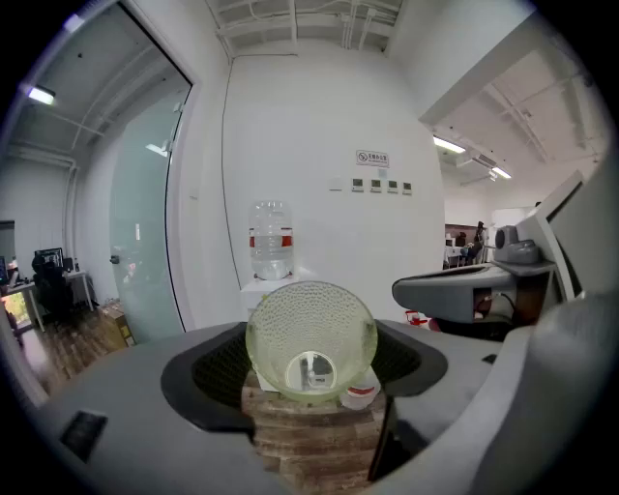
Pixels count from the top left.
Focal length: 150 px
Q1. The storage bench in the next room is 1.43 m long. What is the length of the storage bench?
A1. The storage bench is 1.43 m long.

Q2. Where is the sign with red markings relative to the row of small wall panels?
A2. Above the row of panels

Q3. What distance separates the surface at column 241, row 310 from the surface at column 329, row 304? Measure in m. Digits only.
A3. 1.15

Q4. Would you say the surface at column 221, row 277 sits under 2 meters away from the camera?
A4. yes

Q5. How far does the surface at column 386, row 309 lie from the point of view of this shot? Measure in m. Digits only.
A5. 1.08

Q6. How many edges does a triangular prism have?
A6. A triangular prism has nine edges.

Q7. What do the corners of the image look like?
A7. The corners are black because the wide-angle view is rounded.

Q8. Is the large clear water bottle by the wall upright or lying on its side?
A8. Upright

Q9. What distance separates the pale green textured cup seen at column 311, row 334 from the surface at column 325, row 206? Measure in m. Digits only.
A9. 0.97

